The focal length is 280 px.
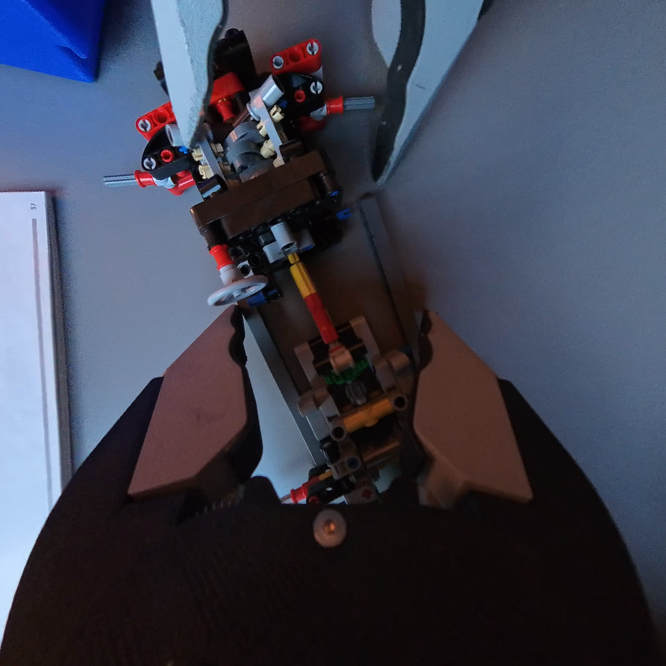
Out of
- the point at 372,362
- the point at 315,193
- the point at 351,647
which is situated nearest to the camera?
the point at 351,647

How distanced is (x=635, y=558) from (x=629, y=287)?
158 millimetres

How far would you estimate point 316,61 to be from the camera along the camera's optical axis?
4.87 inches

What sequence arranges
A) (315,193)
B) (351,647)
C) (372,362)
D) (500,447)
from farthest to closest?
(372,362)
(315,193)
(500,447)
(351,647)

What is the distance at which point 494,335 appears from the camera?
156 mm

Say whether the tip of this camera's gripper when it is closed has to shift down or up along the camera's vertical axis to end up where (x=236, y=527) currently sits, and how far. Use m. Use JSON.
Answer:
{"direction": "down", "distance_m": 0.050}

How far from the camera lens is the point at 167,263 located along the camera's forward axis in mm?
150

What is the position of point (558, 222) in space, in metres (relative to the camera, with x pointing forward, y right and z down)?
(0.154, 0.124, -0.061)

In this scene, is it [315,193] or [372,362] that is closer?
[315,193]

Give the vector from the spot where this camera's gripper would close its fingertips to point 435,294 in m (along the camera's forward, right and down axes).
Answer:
(0.002, 0.057, -0.006)

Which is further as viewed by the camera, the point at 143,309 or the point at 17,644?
the point at 143,309

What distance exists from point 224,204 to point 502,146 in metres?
0.150

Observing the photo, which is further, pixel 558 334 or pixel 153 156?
pixel 558 334

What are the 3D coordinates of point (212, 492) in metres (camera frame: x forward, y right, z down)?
(0.064, -0.028, 0.037)

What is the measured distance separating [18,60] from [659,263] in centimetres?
34.7

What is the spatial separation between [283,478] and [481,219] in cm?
18.1

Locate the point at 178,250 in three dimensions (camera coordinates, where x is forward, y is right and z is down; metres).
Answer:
(0.150, -0.083, -0.044)

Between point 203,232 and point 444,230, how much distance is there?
12.1 centimetres

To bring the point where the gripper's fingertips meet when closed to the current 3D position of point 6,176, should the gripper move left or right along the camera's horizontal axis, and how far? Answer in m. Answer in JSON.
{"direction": "left", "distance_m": 0.170}

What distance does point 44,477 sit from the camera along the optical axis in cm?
15.0

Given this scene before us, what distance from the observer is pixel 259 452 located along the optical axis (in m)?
0.078

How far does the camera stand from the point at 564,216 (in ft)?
0.504

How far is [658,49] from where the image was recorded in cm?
15.0

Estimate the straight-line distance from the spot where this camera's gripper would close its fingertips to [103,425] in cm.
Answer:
14.2

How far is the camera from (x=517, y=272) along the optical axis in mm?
155

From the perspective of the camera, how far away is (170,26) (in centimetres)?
8.3

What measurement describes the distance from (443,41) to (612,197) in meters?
0.130
